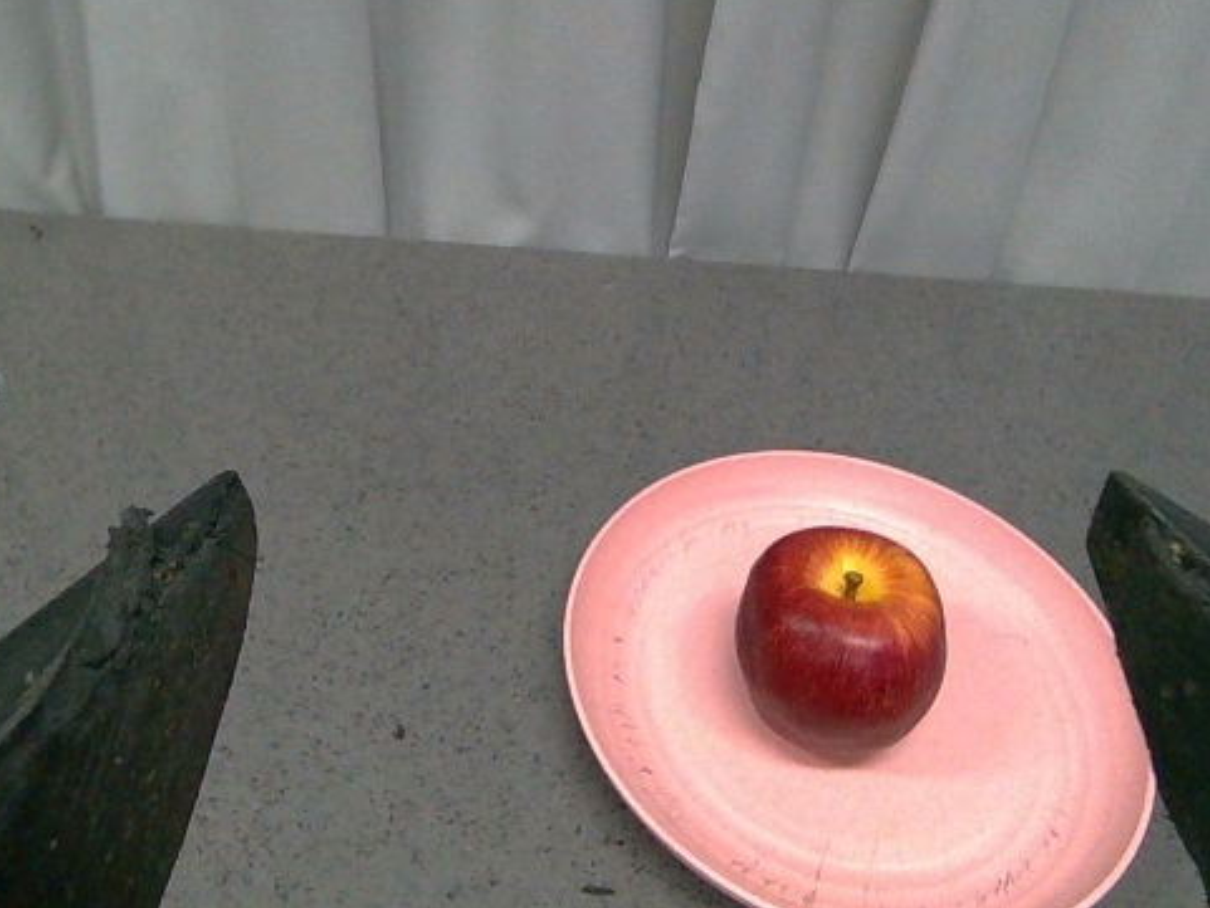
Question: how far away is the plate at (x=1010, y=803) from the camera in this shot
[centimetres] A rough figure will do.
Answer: Around 37cm

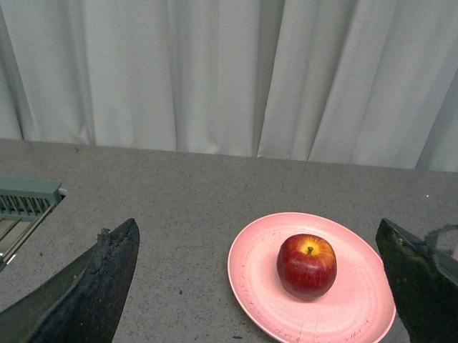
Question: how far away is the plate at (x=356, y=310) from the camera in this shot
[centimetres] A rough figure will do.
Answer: Around 37cm

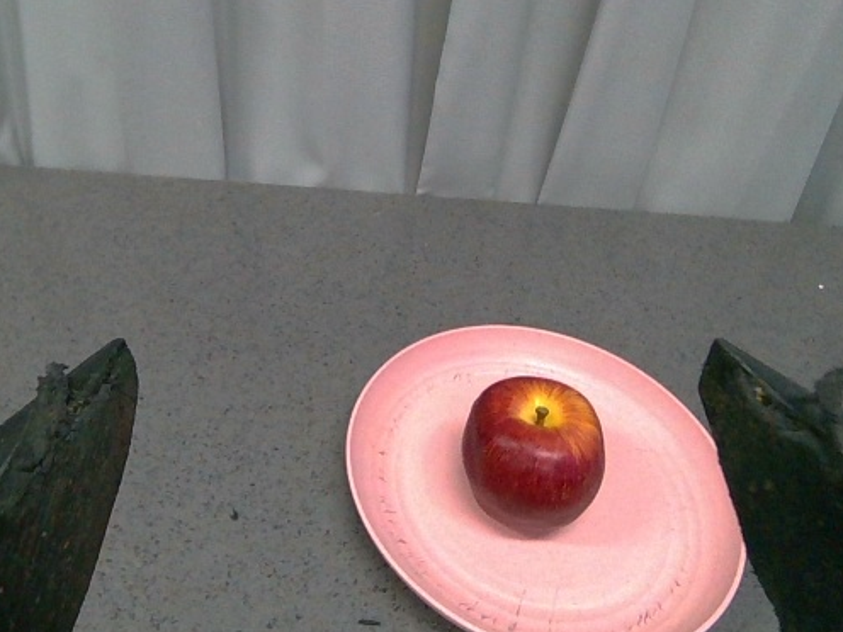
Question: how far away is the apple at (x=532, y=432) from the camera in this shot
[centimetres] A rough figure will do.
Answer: Around 36cm

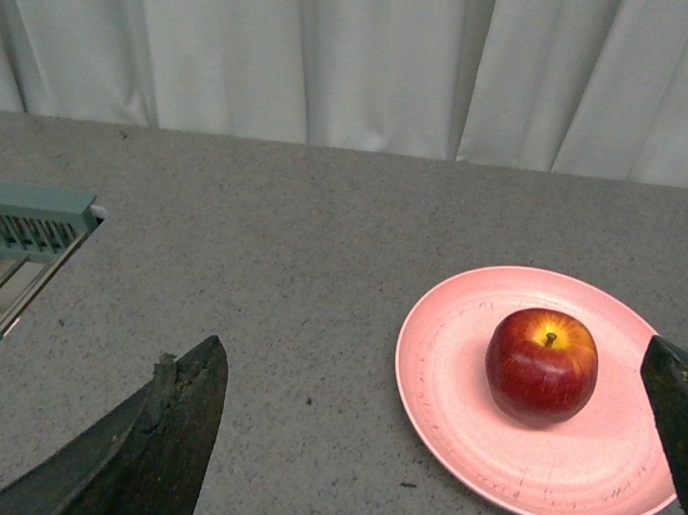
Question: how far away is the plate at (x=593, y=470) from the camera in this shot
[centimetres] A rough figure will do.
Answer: Around 35cm

